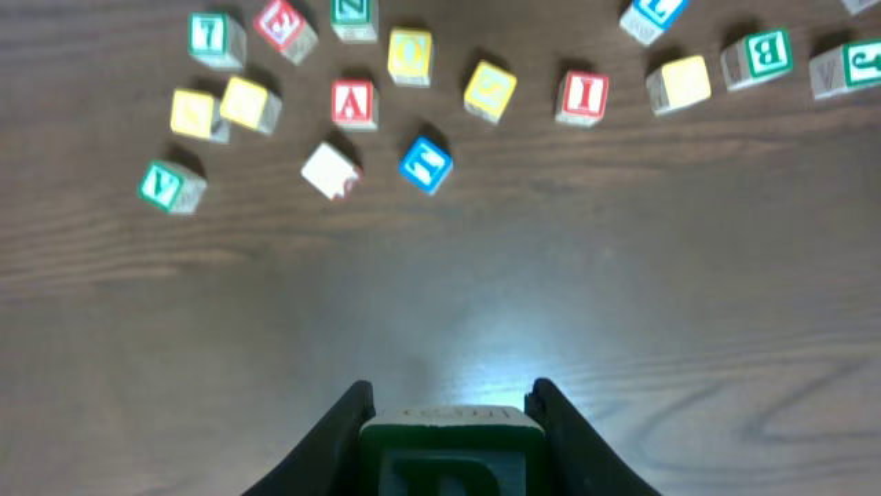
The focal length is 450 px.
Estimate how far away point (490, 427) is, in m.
0.072
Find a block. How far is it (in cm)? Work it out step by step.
Location: (493, 83)
Edges: (478, 114), (500, 69)
Size in the image = sqrt((500 - 478)**2 + (114 - 69)**2) = 50 px
Real size ~ 3.5 cm
Depth = focal length * real size / size in the image = 450 * 3.5 / 50 = 31.5 cm
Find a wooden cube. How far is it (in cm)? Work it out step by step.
Location: (582, 94)
Edges: (559, 96), (604, 102)
Size in the image = sqrt((604 - 559)**2 + (102 - 96)**2) = 45 px
Real size ~ 3.2 cm
Depth = focal length * real size / size in the image = 450 * 3.2 / 45 = 32.0 cm
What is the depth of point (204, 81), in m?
0.359
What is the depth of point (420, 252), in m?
0.364
